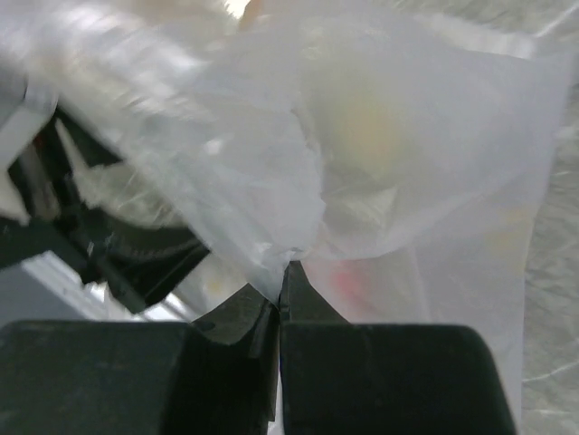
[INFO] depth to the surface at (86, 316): 38.8cm
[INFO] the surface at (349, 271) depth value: 29.9cm
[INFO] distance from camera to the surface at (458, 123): 26.6cm
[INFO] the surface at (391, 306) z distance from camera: 29.7cm
